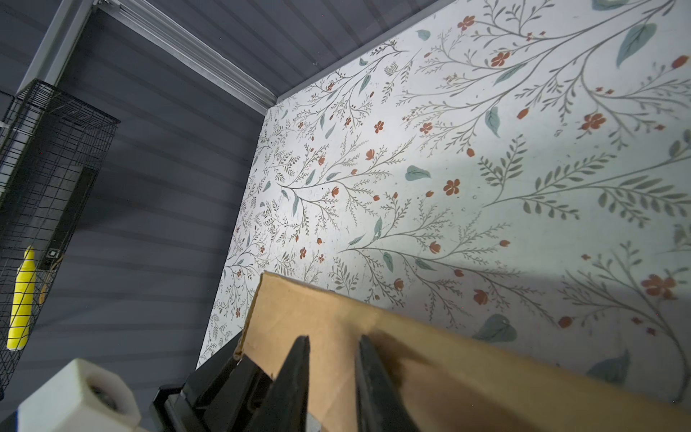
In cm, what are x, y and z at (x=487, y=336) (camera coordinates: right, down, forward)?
(12.5, 9.5, 19.5)

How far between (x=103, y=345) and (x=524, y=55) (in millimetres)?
772

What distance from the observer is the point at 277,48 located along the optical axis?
20.24 inches

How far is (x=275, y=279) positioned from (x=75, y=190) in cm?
36.6

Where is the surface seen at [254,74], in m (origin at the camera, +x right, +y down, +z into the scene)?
(-0.197, -0.322, 0.612)

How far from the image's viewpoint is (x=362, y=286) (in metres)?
0.292

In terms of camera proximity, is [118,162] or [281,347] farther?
[118,162]

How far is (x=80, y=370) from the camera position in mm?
112

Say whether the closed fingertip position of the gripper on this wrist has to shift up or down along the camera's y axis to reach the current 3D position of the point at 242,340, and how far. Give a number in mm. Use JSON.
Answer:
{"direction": "down", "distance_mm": 26}

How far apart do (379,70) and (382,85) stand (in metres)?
0.034

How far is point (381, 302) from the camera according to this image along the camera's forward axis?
26.8cm

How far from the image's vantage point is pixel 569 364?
0.160m

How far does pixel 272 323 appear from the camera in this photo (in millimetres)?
138

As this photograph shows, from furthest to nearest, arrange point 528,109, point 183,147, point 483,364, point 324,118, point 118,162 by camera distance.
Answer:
point 183,147 > point 118,162 > point 324,118 > point 528,109 > point 483,364

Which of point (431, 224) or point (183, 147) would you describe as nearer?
point (431, 224)

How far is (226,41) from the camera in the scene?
1.735 ft

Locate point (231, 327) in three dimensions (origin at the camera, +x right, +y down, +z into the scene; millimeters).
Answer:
(-199, 216, 479)

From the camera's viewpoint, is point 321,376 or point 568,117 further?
point 568,117

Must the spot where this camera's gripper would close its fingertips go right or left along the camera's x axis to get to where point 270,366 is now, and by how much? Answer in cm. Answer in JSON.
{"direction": "left", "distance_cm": 3.2}

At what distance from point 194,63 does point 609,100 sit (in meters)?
0.694

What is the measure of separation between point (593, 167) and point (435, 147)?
12.7 cm

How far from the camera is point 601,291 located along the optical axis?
0.160m

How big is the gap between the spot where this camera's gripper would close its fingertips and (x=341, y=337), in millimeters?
11

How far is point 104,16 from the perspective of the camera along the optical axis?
18.11 inches

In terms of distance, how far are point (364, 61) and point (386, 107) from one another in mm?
121

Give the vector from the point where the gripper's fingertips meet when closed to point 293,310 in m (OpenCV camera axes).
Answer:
(-0.020, 0.000, 0.036)

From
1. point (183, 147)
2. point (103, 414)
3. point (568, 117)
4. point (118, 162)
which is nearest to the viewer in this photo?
point (103, 414)
